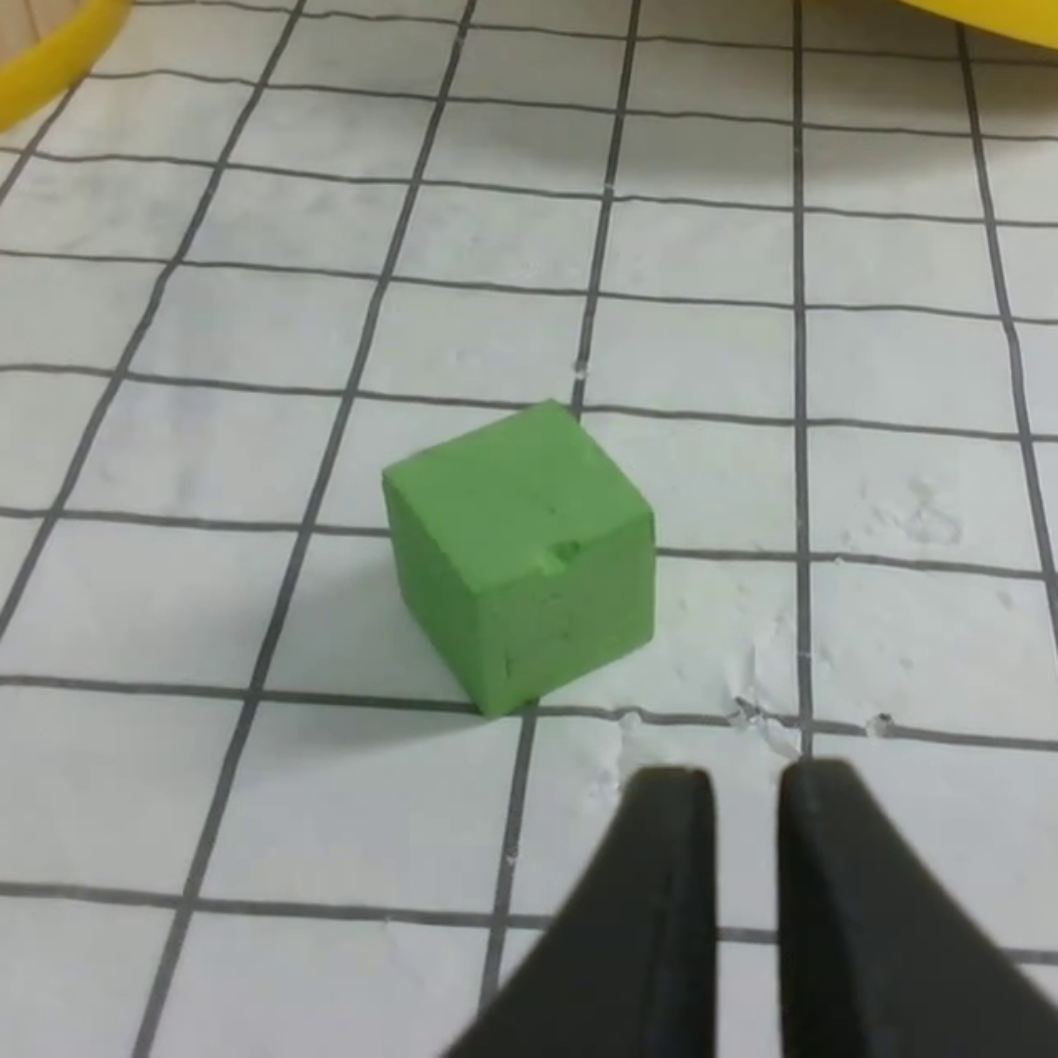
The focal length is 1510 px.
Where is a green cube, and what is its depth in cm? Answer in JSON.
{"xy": [519, 511], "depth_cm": 24.7}
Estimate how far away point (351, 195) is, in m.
0.374
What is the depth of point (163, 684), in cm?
26.4
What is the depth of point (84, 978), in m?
0.225
